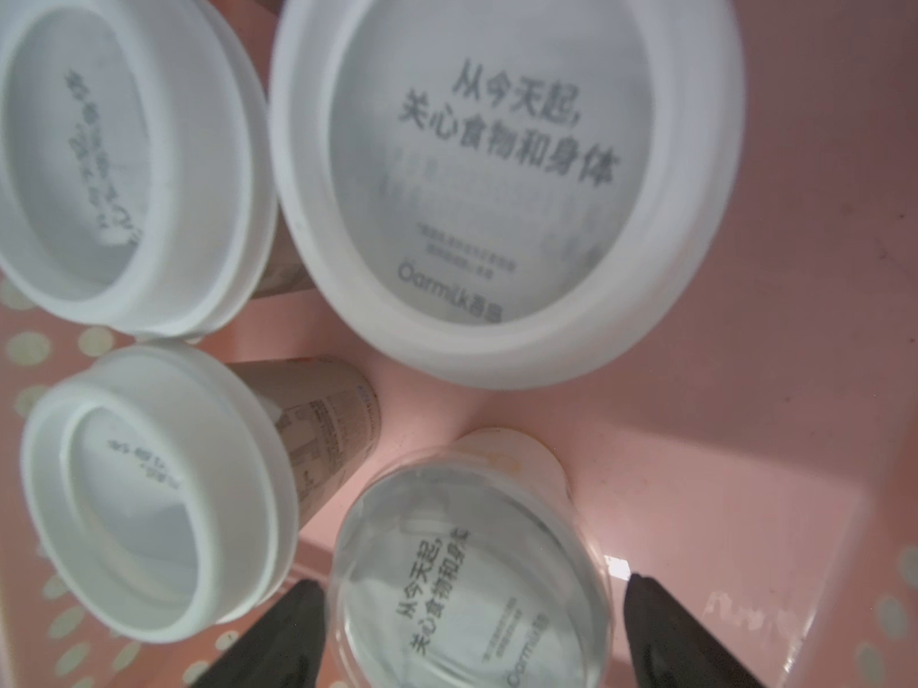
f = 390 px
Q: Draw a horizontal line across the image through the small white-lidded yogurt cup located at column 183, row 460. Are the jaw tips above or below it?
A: Below.
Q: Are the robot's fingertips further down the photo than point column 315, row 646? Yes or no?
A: No.
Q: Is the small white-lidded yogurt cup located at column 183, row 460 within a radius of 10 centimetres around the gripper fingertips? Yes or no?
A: Yes.
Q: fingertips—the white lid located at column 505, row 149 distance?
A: Around 3.5 inches.
